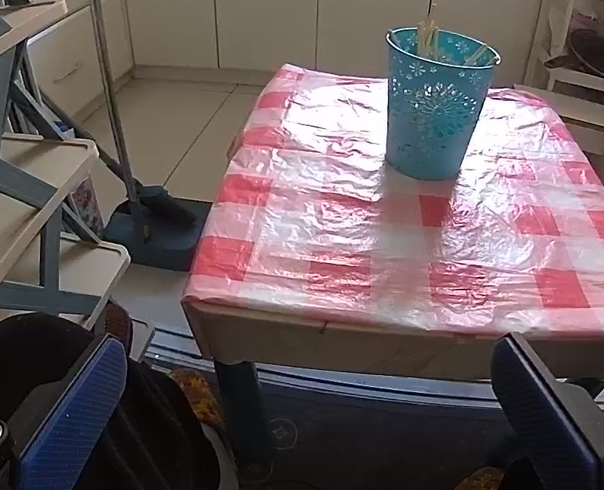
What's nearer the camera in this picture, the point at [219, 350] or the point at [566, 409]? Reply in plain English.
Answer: Closer: the point at [566, 409]
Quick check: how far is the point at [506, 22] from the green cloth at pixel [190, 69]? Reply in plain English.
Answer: There isn't a green cloth in this view.
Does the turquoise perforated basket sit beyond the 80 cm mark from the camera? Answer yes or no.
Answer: no
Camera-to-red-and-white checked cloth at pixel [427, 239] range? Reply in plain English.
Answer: It's roughly 46.8 cm from the lens.
